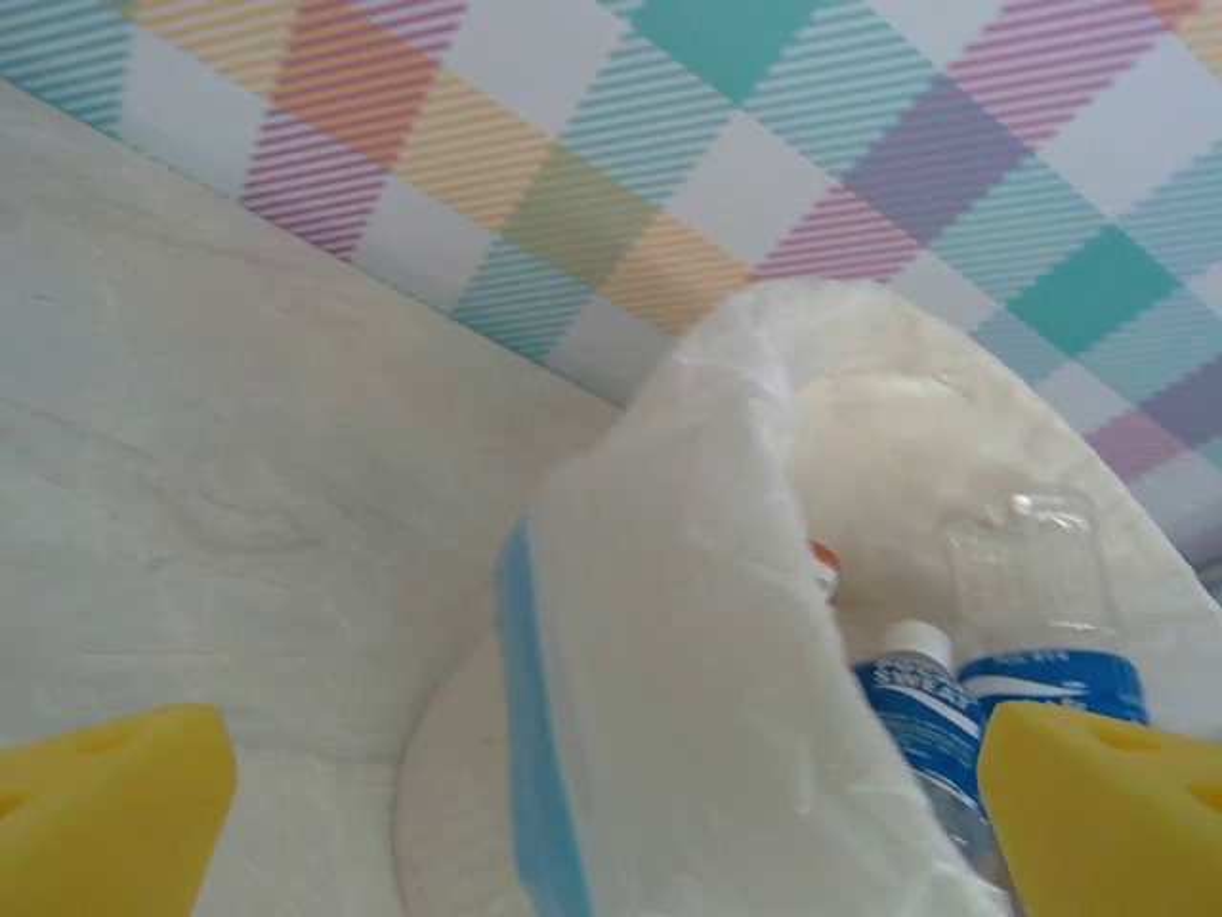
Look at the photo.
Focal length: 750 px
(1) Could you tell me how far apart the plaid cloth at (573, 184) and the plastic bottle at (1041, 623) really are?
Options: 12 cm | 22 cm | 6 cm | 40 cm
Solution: 40 cm
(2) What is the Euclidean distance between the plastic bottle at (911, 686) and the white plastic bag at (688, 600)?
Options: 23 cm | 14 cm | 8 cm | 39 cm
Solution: 14 cm
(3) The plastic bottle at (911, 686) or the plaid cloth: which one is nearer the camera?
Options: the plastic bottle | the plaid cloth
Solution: the plastic bottle
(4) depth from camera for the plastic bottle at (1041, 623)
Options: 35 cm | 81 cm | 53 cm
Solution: 35 cm
